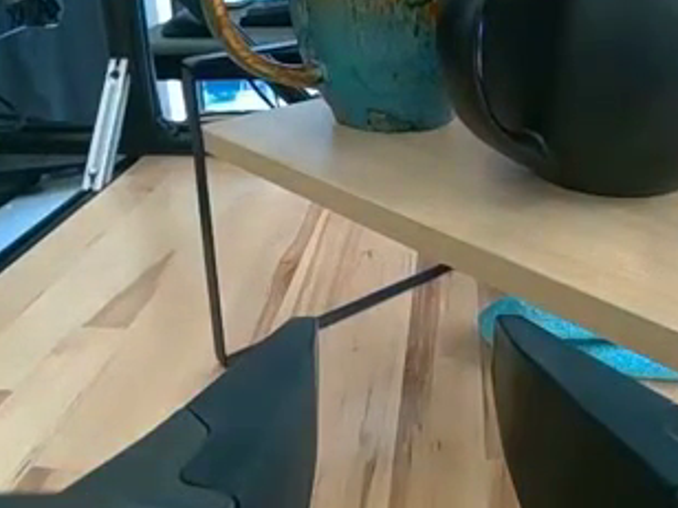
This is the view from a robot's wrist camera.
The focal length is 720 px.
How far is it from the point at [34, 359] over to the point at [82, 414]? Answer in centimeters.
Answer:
7
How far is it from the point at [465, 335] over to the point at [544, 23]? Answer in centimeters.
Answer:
24
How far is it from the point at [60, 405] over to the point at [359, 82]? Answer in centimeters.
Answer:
24
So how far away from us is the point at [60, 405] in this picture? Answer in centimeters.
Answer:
39
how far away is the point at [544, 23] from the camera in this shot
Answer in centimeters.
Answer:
22
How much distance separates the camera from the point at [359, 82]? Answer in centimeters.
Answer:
32
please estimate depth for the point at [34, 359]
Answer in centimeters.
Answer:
43
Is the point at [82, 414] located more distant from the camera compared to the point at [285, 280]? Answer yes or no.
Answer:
No
